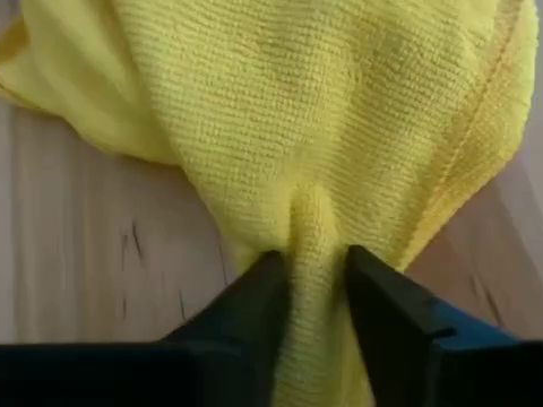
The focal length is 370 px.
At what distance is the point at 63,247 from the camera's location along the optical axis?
103 mm

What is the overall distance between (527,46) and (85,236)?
0.128m

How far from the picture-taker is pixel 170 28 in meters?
0.094

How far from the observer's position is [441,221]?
0.094 meters

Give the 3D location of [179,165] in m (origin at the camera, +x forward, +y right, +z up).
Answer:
(0.101, -0.025, 0.010)

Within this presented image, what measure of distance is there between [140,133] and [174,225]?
0.027 m

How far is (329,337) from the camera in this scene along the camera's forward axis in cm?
9.1

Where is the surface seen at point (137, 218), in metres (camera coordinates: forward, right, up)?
(0.102, -0.037, -0.004)

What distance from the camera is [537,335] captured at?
85 mm

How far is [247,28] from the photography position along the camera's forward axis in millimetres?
96

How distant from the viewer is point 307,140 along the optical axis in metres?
0.097

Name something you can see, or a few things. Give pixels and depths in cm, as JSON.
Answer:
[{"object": "yellow towel", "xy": [300, 103], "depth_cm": 9.6}]

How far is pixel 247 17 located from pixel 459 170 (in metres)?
0.068

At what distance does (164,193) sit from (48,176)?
0.036m

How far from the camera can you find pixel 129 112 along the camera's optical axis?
10.1 centimetres
